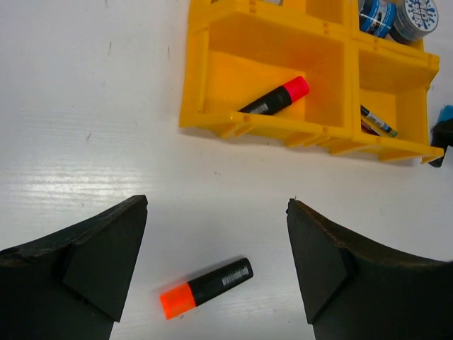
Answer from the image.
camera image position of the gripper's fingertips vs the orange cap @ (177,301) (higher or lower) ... higher
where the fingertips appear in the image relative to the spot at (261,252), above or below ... above
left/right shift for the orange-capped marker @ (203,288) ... 2 cm left
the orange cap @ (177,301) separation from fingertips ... 18 cm
